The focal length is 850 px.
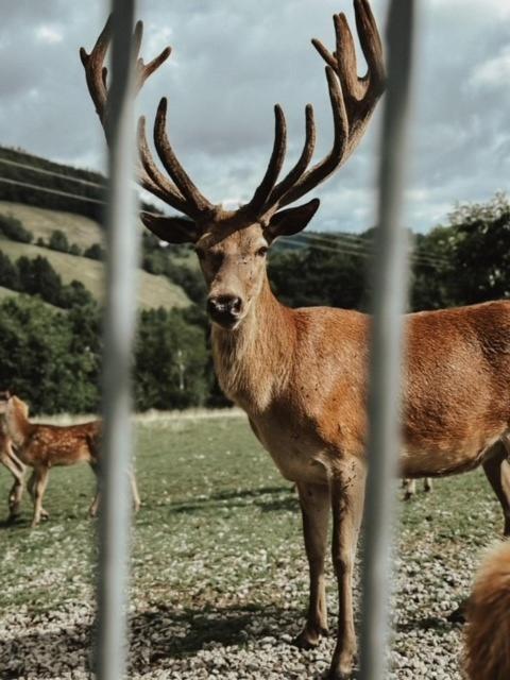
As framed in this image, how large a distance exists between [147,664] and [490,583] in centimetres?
303

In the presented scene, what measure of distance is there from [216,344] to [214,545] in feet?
13.0

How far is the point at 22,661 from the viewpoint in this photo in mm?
5711

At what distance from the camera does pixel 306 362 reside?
18.3 feet

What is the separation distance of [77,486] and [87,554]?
6749 millimetres

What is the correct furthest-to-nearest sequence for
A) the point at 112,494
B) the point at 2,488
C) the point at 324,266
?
the point at 324,266 → the point at 2,488 → the point at 112,494

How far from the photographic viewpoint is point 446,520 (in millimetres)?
9047

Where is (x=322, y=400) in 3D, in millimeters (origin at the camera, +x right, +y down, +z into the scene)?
(428, 381, 5379)

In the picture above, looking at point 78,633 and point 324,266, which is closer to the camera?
point 78,633

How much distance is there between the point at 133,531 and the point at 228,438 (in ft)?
41.8

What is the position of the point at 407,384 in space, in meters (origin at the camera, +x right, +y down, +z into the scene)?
(1.03, 0.30, 5.70)

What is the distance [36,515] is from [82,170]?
1760 inches

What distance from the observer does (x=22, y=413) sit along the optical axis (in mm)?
14766

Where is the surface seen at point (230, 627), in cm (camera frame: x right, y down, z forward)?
(-18, 202, 597)

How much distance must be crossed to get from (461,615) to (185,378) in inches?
1990

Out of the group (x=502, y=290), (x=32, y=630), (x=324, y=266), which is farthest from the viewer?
(x=324, y=266)

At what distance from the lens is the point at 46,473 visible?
1319cm

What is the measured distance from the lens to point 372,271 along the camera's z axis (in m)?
1.18

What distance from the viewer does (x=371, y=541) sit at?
1.19 m

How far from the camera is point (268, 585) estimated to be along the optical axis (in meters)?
6.99

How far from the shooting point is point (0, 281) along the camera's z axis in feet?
214

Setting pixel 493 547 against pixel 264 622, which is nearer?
pixel 493 547
